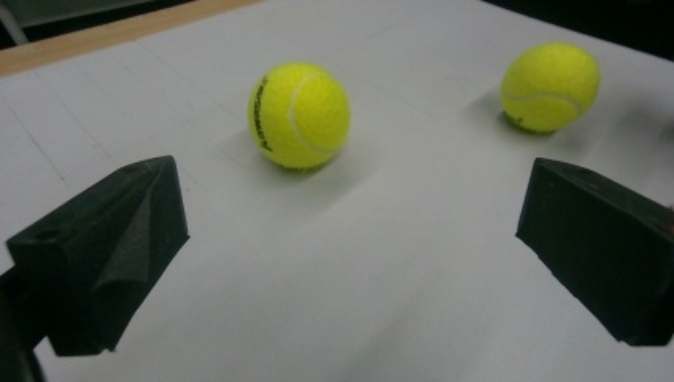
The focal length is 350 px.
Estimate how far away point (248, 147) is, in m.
0.254
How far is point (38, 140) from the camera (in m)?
0.246
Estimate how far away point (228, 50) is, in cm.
34.6
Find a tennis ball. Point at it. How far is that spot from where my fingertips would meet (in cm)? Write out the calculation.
Where the fingertips would meet: at (352, 176), depth ≈ 10.8 cm
Tennis ball: at (550, 80), depth ≈ 24.3 cm
Forward = object depth − fingertip depth = 24.3 − 10.8 = 13.5 cm
Right of the fingertips ≈ 14.7 cm
Down from the fingertips ≈ -7.4 cm
Distance = √(forward² + right² + down²) = √(13.5² + 14.7² + (-7.4)²) = 21.3 cm
